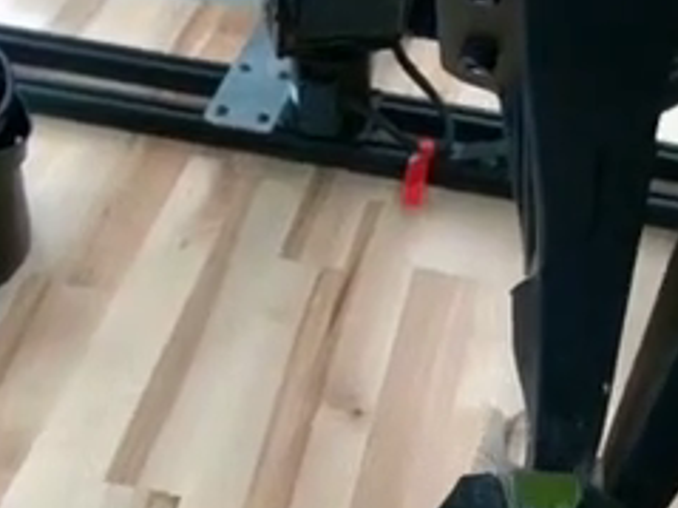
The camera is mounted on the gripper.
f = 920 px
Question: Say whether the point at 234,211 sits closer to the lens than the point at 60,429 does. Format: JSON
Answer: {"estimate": false}

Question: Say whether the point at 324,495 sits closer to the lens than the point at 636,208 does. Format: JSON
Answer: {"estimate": false}

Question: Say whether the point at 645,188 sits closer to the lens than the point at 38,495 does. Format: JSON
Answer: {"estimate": true}

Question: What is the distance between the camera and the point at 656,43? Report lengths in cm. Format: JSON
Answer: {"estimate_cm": 10.2}

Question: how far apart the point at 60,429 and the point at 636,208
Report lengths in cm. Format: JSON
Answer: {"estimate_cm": 46.0}

